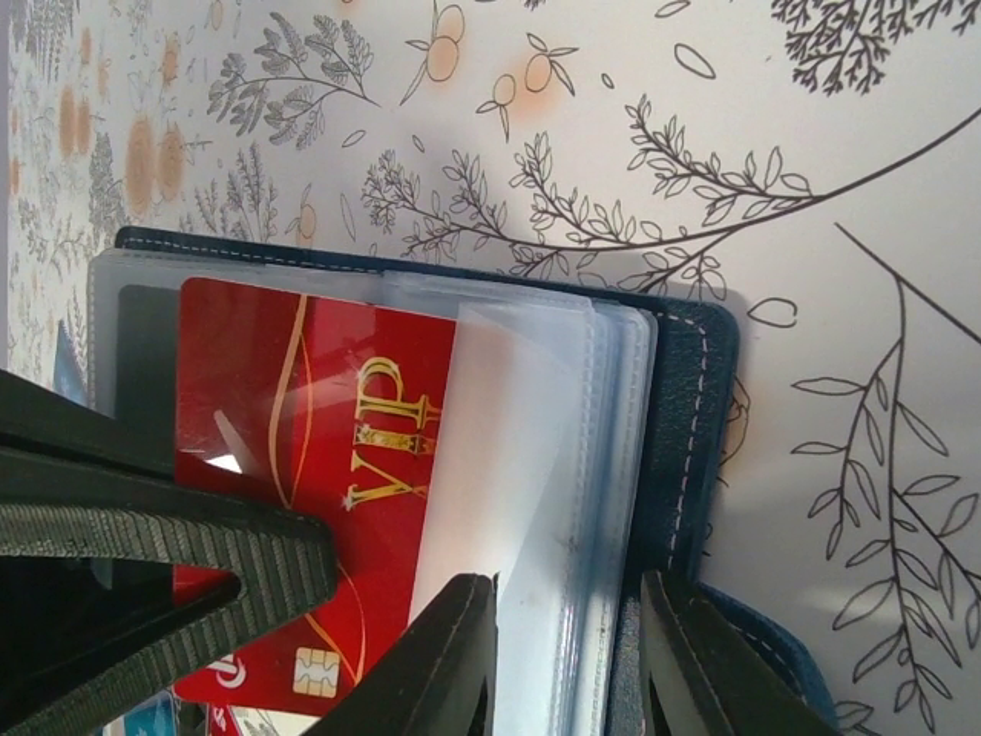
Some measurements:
Query: How much further along its pointing direction must the tool tip go to reach the level of the red VIP credit card at column 310, row 374? No need to be exact.
Result: 3 cm.
Query: Looking through the wrist camera, do I go up or down to face the card holder at column 688, row 391 head-on?
Result: Up.
Query: Before grasping the red VIP credit card at column 310, row 374, what lateral and vertical alignment move is needed? No need to be exact.
Result: Left by 5 cm, up by 2 cm.
